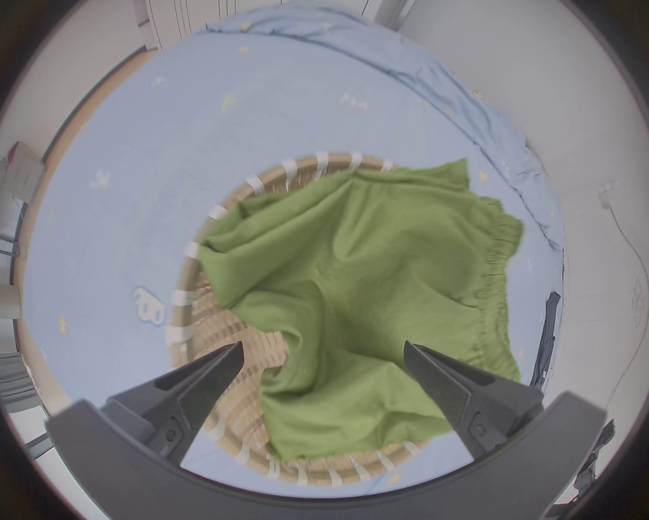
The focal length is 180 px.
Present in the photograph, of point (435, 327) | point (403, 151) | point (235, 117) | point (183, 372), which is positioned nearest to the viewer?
point (183, 372)

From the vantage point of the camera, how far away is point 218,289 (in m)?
0.09

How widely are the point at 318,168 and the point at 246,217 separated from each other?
0.199ft

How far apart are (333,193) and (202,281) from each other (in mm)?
98

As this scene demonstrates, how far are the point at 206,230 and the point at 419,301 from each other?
146 millimetres

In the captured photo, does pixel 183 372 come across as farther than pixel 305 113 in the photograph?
No

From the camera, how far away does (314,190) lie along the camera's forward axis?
10.7cm

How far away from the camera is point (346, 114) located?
8.74 inches

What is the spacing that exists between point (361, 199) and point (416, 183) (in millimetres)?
44

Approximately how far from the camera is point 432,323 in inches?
4.34

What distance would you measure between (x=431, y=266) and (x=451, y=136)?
382 millimetres

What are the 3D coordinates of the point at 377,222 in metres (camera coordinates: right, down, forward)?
(0.038, -0.027, 0.120)

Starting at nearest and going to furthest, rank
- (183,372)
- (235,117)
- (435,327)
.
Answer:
(183,372)
(435,327)
(235,117)

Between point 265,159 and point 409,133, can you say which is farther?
point 409,133

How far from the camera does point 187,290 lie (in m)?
0.08

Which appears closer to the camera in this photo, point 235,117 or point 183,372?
point 183,372

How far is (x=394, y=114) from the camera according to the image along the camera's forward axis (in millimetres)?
248

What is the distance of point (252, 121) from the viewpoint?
0.19m

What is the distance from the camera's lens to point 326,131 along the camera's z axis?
0.21 meters

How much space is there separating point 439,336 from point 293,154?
23.9 cm

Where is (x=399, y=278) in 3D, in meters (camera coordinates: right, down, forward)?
(0.054, 0.013, 0.121)

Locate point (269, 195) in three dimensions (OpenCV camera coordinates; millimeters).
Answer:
(-34, -40, 103)

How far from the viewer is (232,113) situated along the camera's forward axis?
0.18 m
